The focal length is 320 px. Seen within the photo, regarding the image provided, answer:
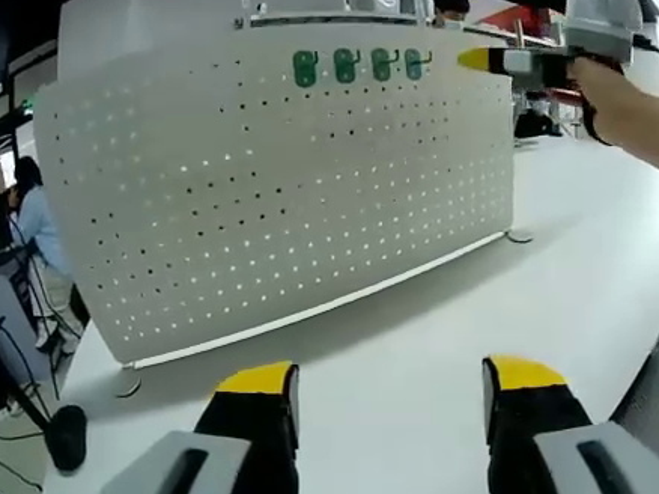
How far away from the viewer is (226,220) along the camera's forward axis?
358 millimetres

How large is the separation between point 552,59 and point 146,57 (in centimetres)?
40.6

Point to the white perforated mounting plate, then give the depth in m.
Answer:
(279,193), 0.370 m

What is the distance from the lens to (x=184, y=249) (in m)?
0.350

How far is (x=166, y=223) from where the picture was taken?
33.2 cm

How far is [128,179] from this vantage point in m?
0.300

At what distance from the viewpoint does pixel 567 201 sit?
24.78 inches

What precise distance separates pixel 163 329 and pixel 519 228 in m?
0.644

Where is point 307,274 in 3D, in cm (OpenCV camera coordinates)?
(-2.9, 3.7, 42.0)

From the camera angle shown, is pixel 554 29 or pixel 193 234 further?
pixel 554 29

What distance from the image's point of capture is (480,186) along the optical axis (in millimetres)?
485

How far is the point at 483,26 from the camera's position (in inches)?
94.80

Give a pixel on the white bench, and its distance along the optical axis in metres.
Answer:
(399, 357), 0.336 metres

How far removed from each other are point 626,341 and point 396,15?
2.863 meters

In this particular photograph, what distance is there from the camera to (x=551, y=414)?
6.0 cm

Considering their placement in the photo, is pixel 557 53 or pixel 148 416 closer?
pixel 557 53

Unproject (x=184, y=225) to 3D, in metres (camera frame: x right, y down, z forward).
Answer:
(-0.169, -0.021, 0.341)

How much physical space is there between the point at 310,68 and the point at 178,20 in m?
2.776

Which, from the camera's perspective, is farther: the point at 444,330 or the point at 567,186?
the point at 567,186
